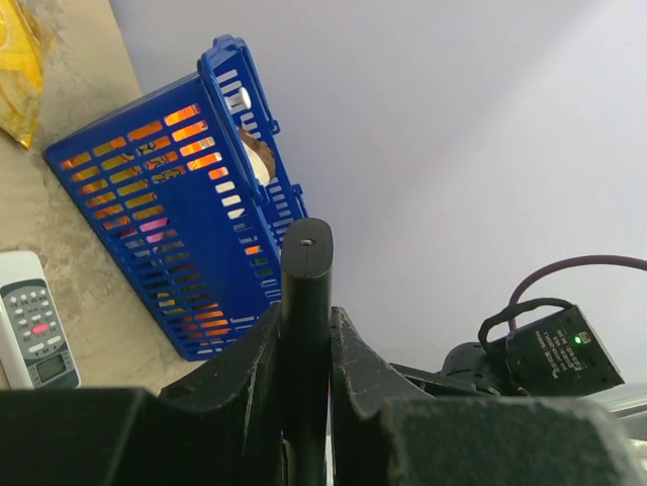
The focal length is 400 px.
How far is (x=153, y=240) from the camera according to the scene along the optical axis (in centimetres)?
45.5

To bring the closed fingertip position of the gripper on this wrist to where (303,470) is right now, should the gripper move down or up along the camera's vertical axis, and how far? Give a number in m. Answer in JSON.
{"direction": "down", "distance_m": 0.047}

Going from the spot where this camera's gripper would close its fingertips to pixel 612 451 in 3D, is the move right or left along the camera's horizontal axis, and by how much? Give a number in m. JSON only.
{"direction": "right", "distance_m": 0.031}

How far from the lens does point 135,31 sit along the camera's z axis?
70.8 centimetres

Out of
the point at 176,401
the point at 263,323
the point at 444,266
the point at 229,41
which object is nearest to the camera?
the point at 176,401

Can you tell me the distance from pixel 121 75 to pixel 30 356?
48.6 cm

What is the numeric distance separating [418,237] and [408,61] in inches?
12.58

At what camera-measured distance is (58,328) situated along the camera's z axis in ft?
1.133

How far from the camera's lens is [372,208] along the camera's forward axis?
0.752 m

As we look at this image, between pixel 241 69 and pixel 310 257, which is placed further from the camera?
pixel 241 69

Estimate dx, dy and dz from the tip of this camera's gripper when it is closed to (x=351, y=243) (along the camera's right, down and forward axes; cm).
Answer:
(5.0, -3.0, 61.8)

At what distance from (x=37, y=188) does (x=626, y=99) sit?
893mm

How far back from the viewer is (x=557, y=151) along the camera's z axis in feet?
2.339

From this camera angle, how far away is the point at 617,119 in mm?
697

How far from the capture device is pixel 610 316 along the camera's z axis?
767 millimetres

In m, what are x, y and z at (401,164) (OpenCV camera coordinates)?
(0.134, -0.152, 0.733)

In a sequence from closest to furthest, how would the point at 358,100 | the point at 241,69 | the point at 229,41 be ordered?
the point at 229,41 → the point at 241,69 → the point at 358,100

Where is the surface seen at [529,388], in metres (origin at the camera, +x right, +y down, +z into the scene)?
(0.134, 0.095, 0.262)

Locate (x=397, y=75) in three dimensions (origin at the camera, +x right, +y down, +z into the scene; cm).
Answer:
(12.2, -30.7, 70.5)

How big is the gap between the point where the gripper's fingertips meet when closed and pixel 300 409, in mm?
41

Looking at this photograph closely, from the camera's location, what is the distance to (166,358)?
1.719 ft

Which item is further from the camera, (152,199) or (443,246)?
(443,246)

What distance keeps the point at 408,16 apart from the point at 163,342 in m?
0.664

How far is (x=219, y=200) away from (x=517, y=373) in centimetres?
32.2

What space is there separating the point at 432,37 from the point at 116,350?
688 mm

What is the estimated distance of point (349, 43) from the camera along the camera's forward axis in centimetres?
70.0
